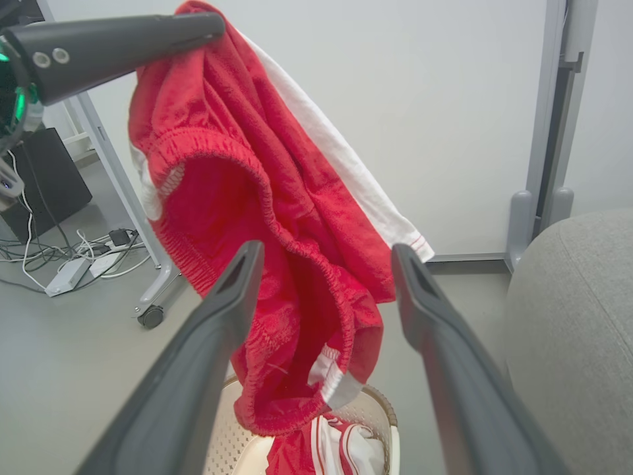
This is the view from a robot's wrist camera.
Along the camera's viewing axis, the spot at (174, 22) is 5.0 in out.
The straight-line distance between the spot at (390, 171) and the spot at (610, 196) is 18.5 in.
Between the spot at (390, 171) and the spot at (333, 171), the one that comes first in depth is the spot at (333, 171).
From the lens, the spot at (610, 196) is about 25.1 in away.
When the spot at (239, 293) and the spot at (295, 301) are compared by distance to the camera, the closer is the spot at (239, 293).
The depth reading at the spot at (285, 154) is 6.5 in.
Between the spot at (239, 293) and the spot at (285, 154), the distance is 3.9 in.
